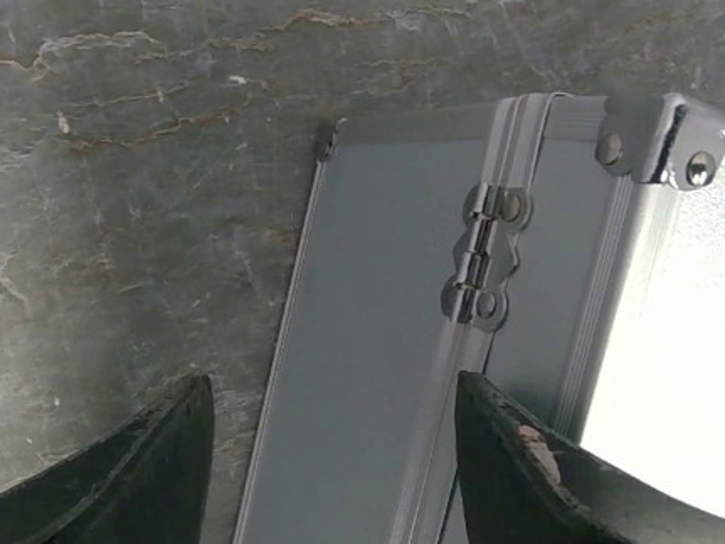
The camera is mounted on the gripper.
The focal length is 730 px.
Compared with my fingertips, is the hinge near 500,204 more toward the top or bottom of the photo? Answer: The hinge near 500,204 is nearer the top of the photo than the fingertips.
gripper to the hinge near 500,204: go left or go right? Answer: The hinge near 500,204? right.
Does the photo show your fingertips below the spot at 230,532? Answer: No.
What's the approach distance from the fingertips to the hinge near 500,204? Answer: 0.03 m forward.
